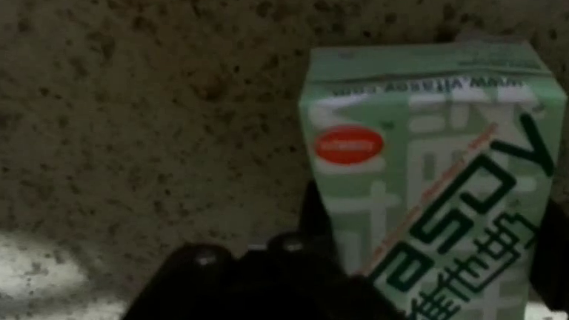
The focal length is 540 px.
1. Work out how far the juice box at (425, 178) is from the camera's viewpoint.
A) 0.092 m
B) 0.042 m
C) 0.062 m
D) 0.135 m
D
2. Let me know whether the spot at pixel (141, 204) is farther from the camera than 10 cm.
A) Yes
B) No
A
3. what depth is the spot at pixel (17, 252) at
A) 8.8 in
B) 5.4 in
A
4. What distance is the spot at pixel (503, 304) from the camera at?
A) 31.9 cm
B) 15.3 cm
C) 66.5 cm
B
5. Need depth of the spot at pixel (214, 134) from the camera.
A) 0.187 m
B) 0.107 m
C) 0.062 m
A
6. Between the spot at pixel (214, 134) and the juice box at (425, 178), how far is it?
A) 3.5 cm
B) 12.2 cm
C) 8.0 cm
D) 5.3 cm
C
